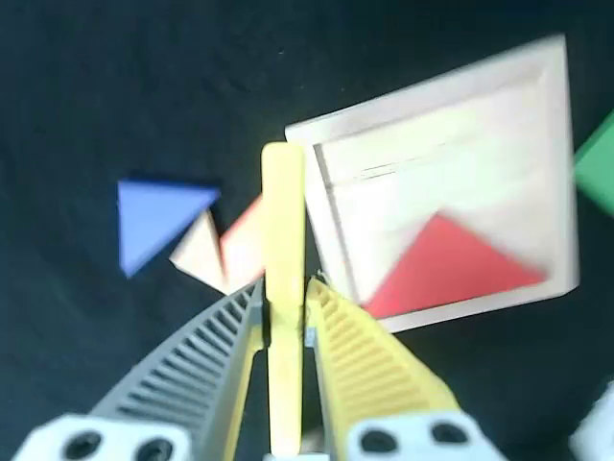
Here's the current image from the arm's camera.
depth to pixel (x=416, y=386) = 0.087 m
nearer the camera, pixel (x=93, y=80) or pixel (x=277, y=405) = pixel (x=277, y=405)
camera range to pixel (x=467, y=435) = 0.074 m
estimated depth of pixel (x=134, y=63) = 0.193 m
